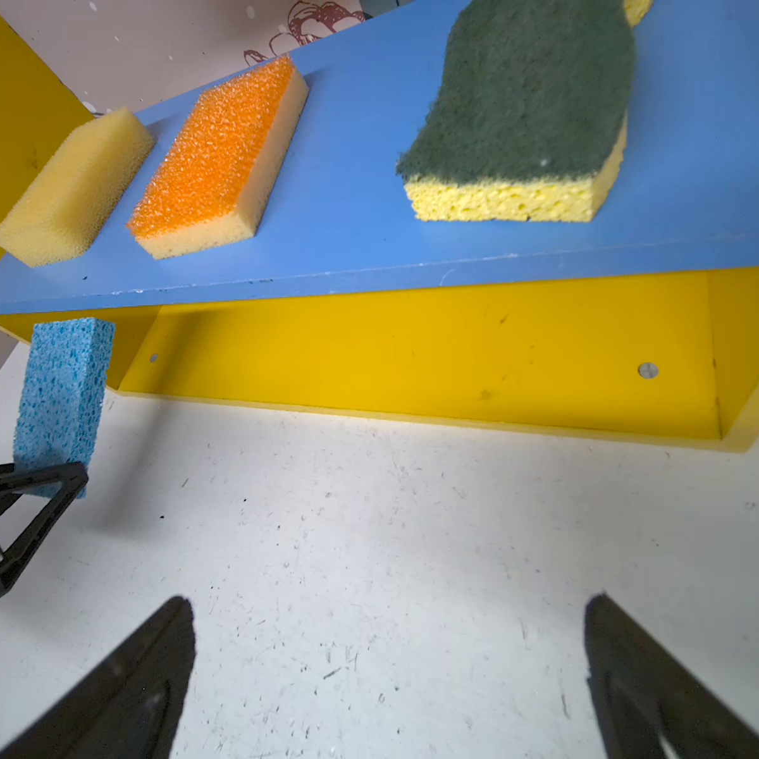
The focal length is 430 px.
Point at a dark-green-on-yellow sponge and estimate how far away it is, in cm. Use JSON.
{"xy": [515, 154], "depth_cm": 13.2}
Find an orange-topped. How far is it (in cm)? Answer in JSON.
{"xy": [198, 209], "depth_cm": 20.4}
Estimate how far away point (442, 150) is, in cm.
14.5
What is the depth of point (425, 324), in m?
0.313
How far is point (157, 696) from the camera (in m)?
0.082
